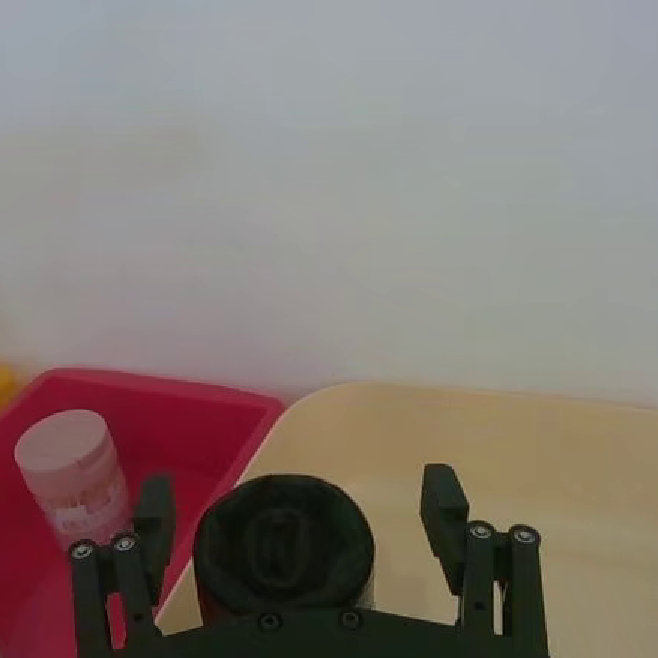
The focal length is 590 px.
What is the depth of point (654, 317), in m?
0.270
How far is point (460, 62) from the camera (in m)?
0.240
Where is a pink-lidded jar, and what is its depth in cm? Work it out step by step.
Position in the image: (66, 457)
Endpoints: (34, 496), (118, 462)
Size in the image = √((118 − 34)² + (496 − 462)²) = 91 px
True size ≈ 4.6 cm
Distance = focal length × true size ÷ size in the image = 590 × 4.6 ÷ 91 = 29.8 cm
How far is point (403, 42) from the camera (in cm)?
24.3
